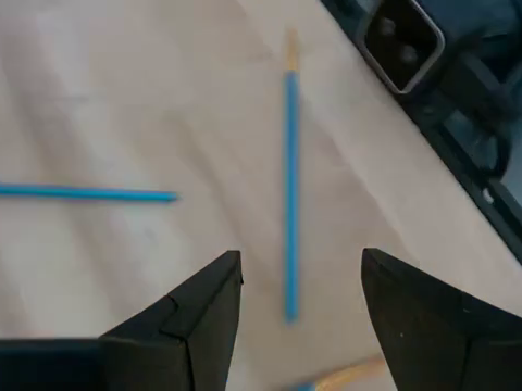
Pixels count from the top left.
1. Given the gripper's current pointing direction, how far ahead of the fingertips is the thin blue brush at pixel 293,65, in m? Leave out the unit.
0.128
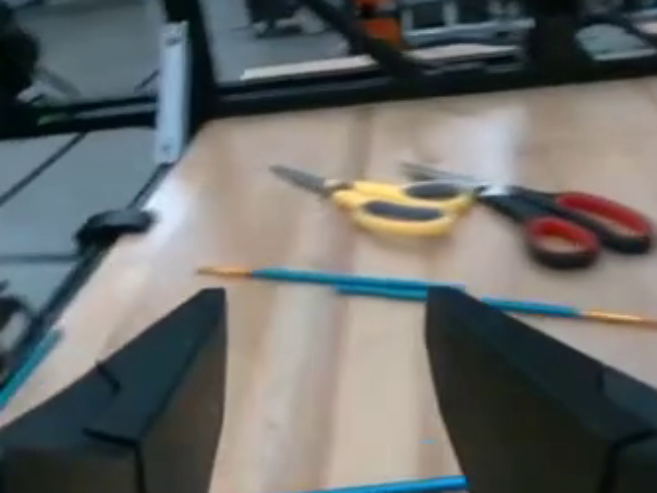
2. Given the gripper's current pointing direction, how far ahead of the fingertips is the yellow scissors at pixel 407,210, in m? Leave out the unit.
0.305
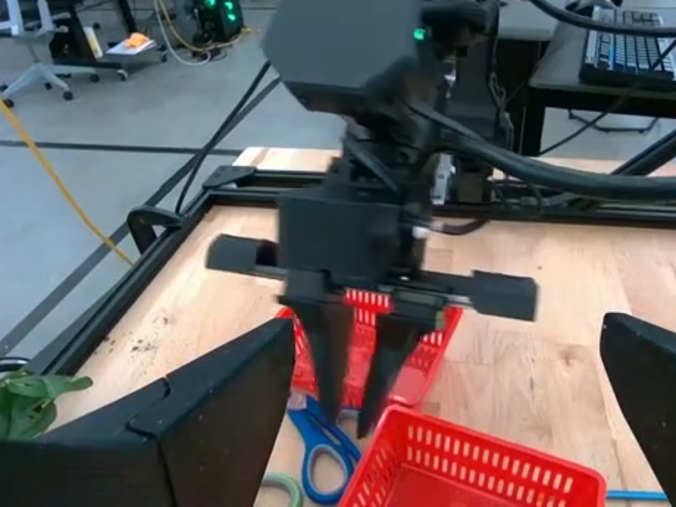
3. Given the gripper's current pointing direction, how far ahead of the fingertips is the scissors at pixel 326,440, in m? Leave out the unit.
0.211
